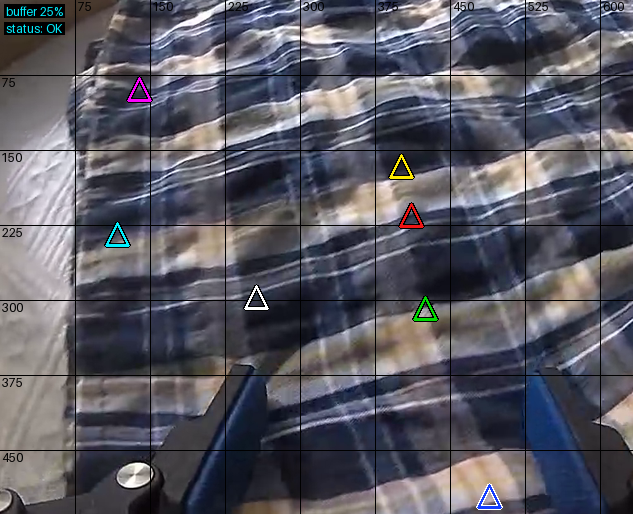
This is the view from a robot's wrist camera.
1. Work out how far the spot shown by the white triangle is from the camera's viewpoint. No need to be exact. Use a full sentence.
The camera depth at the spot shown by the white triangle is 13 cm.
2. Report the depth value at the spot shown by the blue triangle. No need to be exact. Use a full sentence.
In camera coordinates, the spot shown by the blue triangle has a depth of 9 cm.
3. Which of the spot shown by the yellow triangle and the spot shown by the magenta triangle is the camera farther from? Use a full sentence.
Of the spot shown by the yellow triangle and the spot shown by the magenta triangle, the more remote from the camera is the spot shown by the magenta triangle.
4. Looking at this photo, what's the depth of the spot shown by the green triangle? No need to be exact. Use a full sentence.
The picture puts the spot shown by the green triangle at a depth of 13 cm.
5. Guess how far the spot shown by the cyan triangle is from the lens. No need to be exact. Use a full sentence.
The distance between the lens and the spot shown by the cyan triangle is 15 cm.
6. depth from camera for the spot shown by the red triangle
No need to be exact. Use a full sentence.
The camera depth at the spot shown by the red triangle is 14 cm.
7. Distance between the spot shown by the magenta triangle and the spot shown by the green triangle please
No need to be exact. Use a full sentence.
Taking depth into account, the spot shown by the magenta triangle and the spot shown by the green triangle are 14 cm apart.
